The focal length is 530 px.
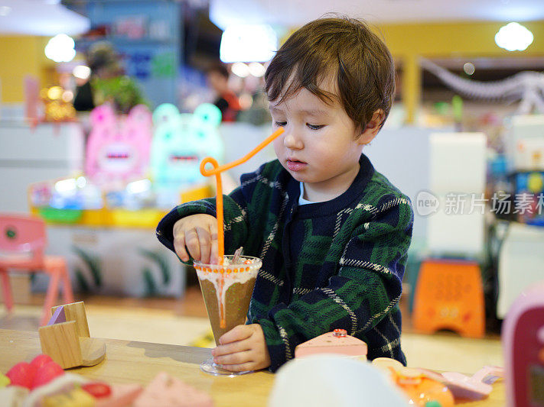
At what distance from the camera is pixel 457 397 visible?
661mm

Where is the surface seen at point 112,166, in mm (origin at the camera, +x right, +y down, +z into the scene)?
(-1125, -259, 3758)

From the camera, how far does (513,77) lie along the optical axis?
8372 mm

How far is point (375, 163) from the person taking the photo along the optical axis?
3663mm

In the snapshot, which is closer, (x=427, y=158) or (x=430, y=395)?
(x=430, y=395)

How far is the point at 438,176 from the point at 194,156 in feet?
5.37

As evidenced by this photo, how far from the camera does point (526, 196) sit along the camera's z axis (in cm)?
278

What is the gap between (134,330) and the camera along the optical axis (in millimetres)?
2934

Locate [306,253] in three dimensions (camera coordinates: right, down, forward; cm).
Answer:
(6, 9, 94)

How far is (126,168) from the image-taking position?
12.4ft

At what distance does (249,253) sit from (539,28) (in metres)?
8.62

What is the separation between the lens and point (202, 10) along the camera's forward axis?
634 cm

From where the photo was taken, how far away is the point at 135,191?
3626 mm

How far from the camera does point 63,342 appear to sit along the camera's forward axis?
706 mm

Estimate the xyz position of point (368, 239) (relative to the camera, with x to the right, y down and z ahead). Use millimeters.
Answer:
(154, 58, 848)

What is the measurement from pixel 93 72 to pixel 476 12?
573 cm

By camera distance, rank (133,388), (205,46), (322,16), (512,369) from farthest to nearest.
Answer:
1. (205,46)
2. (322,16)
3. (133,388)
4. (512,369)

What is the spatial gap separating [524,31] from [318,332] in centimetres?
884

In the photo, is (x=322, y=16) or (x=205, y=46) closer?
(x=322, y=16)

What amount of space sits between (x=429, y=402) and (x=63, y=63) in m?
8.80

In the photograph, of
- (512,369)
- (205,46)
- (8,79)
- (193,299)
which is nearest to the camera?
(512,369)

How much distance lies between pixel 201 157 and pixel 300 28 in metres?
2.79

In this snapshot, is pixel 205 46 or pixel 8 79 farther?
pixel 8 79
